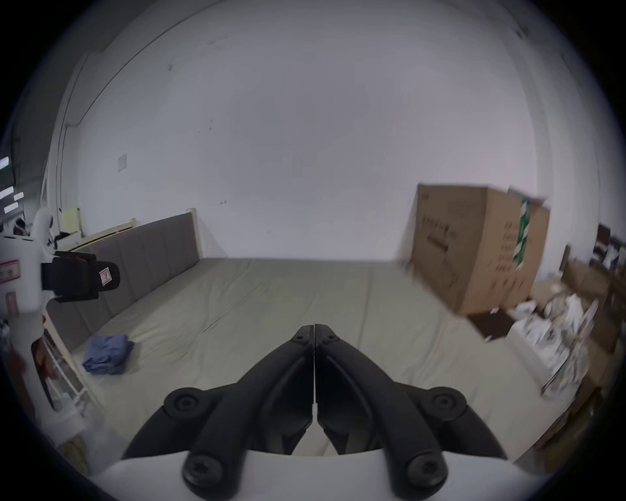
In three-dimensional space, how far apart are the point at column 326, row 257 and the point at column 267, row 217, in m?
Around 0.458 m.
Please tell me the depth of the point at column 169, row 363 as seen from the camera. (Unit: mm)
That's 374 mm.
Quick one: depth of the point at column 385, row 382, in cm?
It's 5.4 cm away.
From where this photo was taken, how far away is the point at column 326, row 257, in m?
It's roughly 1.192 m from the lens.
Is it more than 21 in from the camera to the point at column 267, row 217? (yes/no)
Yes
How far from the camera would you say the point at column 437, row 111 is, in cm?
Its depth is about 79.5 cm.
